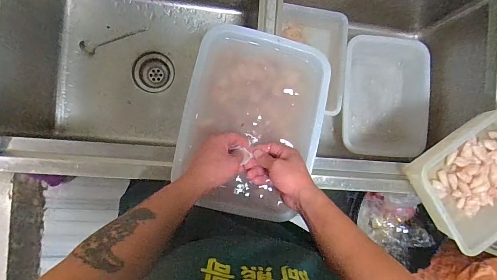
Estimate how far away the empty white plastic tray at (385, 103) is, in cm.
89.6
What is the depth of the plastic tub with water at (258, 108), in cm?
58.2
